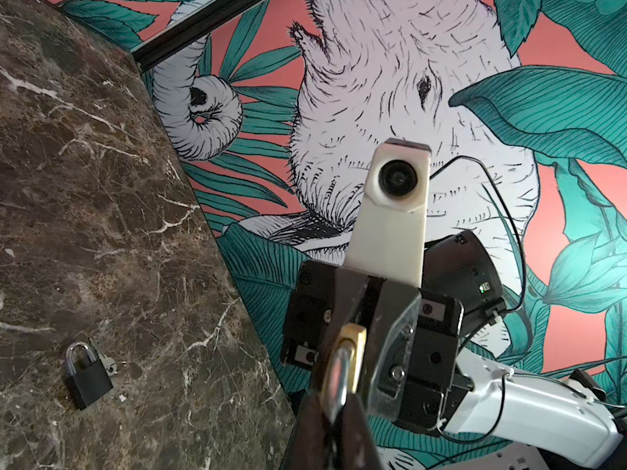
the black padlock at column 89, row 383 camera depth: 30.0 centimeters
